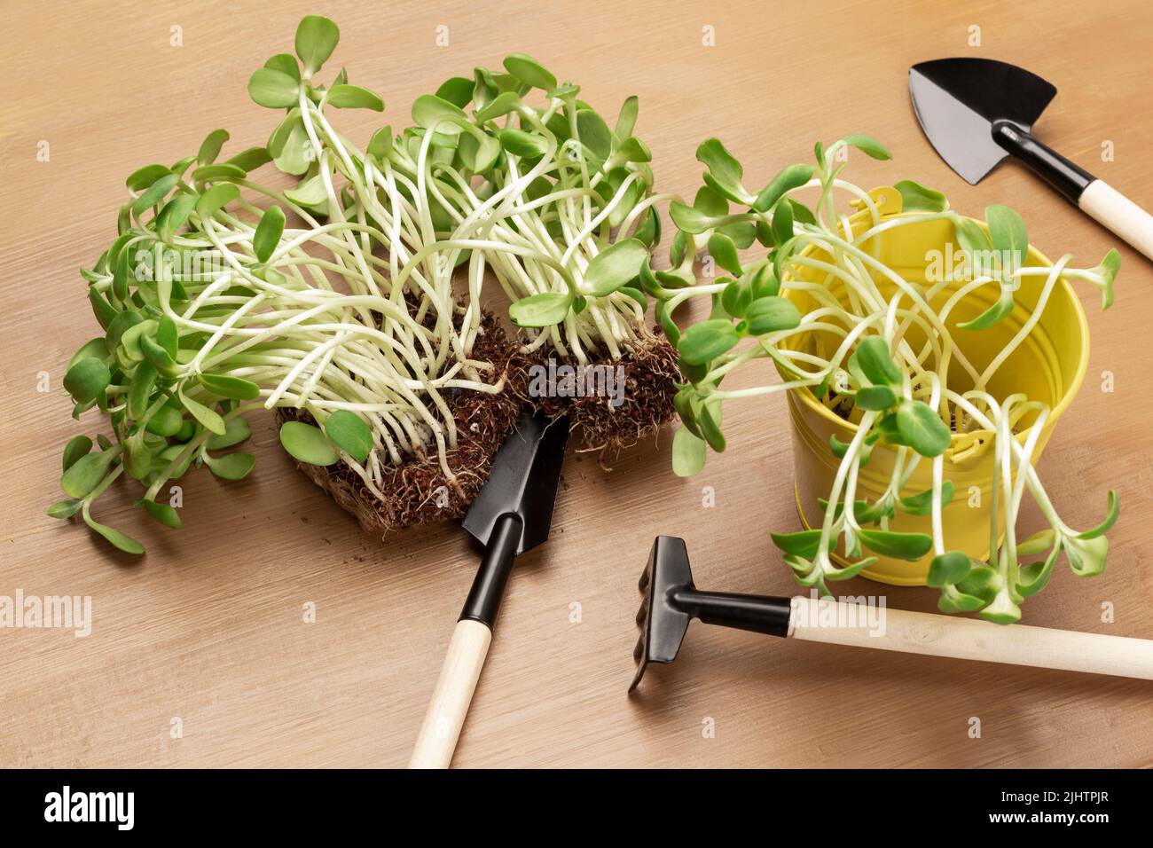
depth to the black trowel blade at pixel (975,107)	56 centimeters
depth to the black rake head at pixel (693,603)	47 centimeters
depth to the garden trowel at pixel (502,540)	49 centimeters
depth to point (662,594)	47 centimeters
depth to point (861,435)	41 centimeters
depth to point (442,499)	50 centimeters
